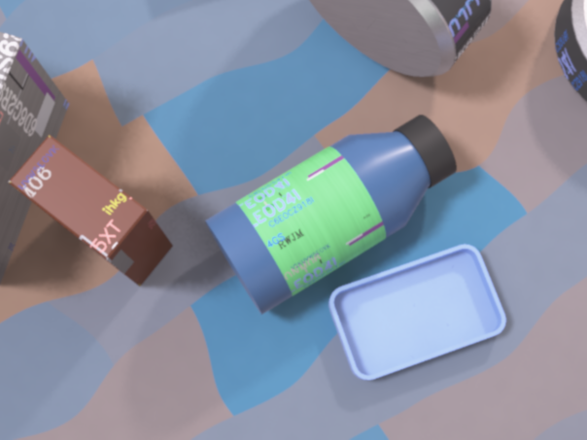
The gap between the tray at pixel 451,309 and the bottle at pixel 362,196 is 9 mm.
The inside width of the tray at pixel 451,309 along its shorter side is 38 mm.
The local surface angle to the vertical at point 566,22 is 0 degrees.
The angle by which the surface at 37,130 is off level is 90 degrees.
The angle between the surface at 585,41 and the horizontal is 45 degrees.
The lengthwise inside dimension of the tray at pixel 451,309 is 67 mm.
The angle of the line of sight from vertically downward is 12 degrees.
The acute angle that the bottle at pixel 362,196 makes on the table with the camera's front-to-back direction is 57 degrees.
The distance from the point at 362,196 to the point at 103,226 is 104 mm.
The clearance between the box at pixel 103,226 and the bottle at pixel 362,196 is 18 mm.
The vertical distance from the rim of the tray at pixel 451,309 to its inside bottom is 8 mm.
